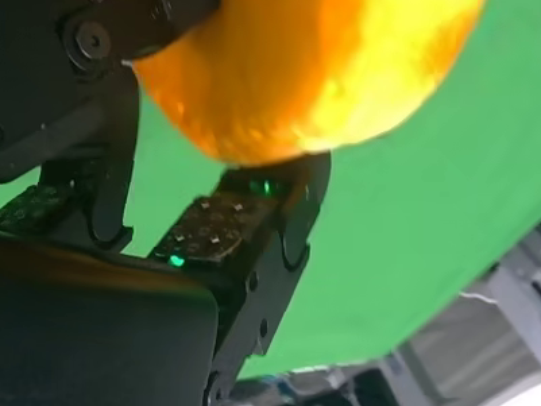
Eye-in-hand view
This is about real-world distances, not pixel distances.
Distance from the spot at column 337, row 184 to the spot at column 167, row 170? -> 10.6 centimeters
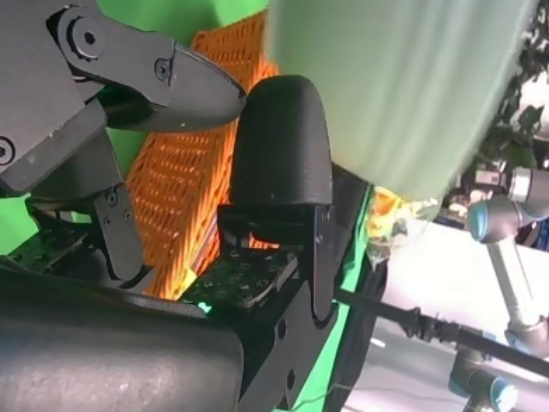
Distance from the spot at column 380, row 205 to the spot at column 510, row 105? -> 374.1 centimeters
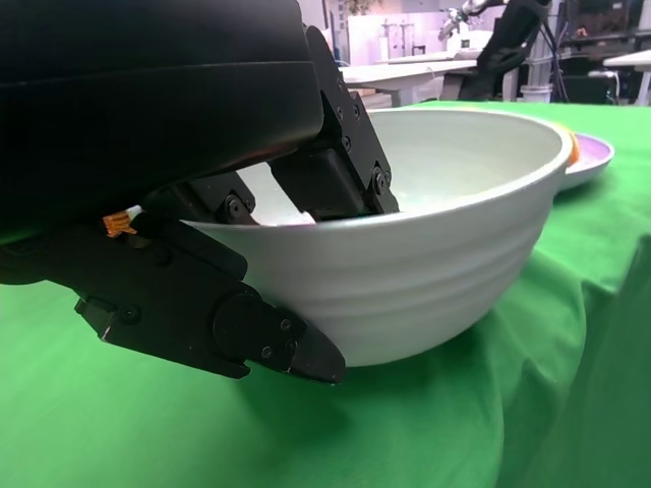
Distance from the spot at column 121, row 359 to the spot at column 149, row 343? -> 16.0 centimeters
